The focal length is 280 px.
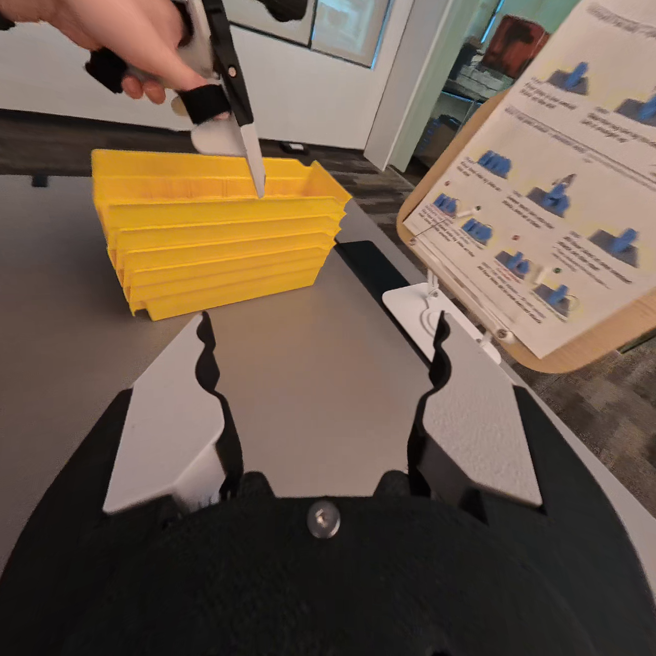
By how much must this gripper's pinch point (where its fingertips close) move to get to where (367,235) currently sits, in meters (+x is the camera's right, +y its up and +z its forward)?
(0.102, 0.221, 0.543)

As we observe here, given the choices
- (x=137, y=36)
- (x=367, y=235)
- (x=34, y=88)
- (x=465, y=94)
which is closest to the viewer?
(x=137, y=36)

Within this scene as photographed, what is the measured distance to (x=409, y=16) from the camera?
2515mm

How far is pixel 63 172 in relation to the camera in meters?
1.644

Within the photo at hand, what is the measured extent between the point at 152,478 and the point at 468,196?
1.539 ft

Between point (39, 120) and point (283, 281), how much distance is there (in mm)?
2792

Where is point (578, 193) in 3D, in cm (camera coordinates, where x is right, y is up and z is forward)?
(28.7, 15.4, 31.4)

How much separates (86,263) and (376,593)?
0.543m

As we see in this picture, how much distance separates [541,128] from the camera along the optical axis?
338 mm

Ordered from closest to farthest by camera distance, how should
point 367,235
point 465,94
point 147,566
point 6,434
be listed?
point 147,566 → point 6,434 → point 367,235 → point 465,94

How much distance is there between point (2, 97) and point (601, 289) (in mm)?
3139

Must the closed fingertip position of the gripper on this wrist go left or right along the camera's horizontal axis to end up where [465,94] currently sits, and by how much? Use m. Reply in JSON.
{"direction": "right", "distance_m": 1.412}

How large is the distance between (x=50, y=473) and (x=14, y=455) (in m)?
0.038

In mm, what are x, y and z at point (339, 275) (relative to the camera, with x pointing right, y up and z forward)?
(24, 107, 562)

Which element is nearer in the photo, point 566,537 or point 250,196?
point 566,537

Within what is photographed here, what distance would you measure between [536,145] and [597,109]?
0.182ft

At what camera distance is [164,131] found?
7.602 feet

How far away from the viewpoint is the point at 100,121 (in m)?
2.130

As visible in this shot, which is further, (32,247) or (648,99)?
(32,247)

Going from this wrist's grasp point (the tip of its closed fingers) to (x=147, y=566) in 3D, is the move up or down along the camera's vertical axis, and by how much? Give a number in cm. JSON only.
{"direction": "down", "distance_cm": 5.2}

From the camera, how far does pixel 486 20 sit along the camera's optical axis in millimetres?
2989

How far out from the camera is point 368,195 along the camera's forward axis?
2663mm

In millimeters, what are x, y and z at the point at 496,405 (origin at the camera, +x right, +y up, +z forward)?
(47, -22, 77)

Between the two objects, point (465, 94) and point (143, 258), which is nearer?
point (143, 258)

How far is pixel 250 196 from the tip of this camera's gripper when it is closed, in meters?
0.334

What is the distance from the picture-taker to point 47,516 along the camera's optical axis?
0.178ft

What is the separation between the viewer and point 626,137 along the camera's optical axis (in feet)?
0.948
